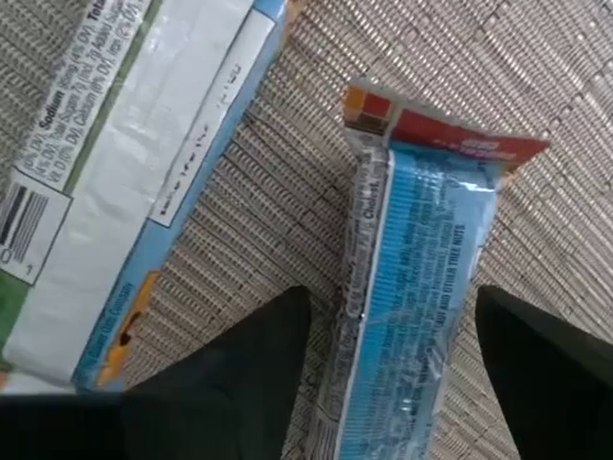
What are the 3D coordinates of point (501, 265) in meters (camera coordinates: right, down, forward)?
(0.053, 0.010, 0.108)

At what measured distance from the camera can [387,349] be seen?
9.4 centimetres

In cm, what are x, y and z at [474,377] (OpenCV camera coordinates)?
(4.9, 4.3, 11.5)

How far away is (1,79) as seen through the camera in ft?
0.311

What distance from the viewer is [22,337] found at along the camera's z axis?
86 millimetres

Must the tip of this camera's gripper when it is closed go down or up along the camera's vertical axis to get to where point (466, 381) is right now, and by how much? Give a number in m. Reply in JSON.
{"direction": "down", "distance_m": 0.025}

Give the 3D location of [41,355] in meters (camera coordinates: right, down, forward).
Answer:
(-0.052, 0.025, 0.087)

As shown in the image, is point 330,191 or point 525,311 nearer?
point 525,311

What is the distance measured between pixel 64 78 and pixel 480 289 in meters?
0.099

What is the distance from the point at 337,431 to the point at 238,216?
2.28 inches

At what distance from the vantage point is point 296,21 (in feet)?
0.304

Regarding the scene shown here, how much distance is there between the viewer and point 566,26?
0.094 m

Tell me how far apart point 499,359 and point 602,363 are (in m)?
0.027

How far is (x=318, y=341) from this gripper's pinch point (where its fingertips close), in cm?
2.3

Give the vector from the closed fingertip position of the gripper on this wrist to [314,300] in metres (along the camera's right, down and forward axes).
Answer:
(-0.020, 0.000, 0.001)

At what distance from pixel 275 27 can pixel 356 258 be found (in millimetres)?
50

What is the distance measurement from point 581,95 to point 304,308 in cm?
8.8

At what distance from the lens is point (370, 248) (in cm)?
8.7

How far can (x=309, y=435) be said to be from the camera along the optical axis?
114mm

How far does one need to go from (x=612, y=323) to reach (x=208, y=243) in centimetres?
11.7

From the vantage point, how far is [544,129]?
3.93 inches

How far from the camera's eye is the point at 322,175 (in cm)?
10.1

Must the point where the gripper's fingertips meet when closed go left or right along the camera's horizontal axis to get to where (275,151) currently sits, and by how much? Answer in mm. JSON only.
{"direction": "left", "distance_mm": 30}
